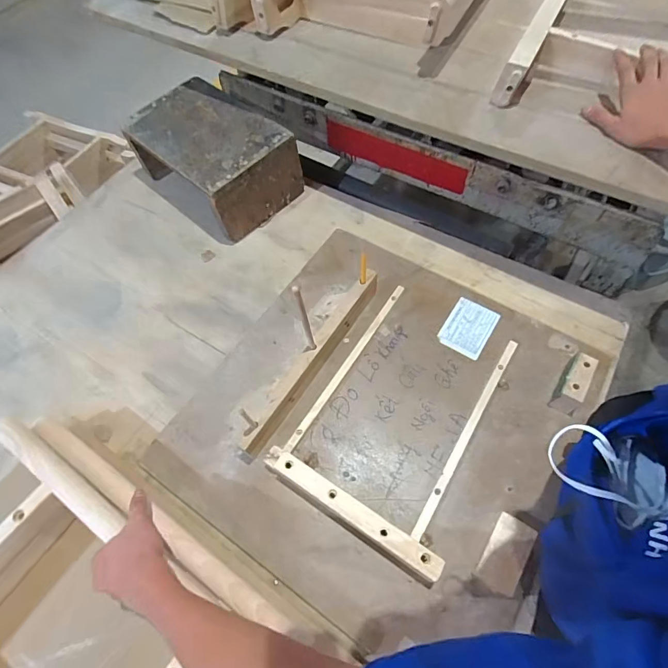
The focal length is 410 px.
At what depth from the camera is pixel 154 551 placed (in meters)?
0.44

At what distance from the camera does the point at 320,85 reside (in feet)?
2.27

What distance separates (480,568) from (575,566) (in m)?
0.16

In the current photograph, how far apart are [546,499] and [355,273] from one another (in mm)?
480

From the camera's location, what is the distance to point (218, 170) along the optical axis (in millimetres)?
766

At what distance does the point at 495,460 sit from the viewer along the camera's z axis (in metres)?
0.61

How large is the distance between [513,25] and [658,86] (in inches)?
13.10

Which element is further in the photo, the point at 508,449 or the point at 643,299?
the point at 643,299

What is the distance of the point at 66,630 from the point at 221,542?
0.21 m

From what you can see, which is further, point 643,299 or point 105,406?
point 643,299

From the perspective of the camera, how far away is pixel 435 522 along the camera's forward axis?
22.83 inches

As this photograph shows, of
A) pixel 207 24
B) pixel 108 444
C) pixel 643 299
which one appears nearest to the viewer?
pixel 108 444

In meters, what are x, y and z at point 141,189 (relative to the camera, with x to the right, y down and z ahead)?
(-0.449, -0.336, 0.961)

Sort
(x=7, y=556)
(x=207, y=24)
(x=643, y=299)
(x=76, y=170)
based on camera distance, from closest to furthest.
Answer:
1. (x=7, y=556)
2. (x=207, y=24)
3. (x=76, y=170)
4. (x=643, y=299)

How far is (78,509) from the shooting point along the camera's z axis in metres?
0.51

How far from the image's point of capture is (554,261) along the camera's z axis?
1.75m

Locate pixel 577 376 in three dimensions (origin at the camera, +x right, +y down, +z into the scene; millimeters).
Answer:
(370, 65, 627)

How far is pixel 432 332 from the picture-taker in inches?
28.68

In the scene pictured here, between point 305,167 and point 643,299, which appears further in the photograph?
point 643,299

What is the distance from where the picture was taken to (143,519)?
48.1 centimetres

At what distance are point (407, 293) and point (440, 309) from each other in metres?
0.07

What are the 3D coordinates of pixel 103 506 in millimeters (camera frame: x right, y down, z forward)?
(-291, 217, 521)

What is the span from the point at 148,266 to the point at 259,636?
28.42 inches
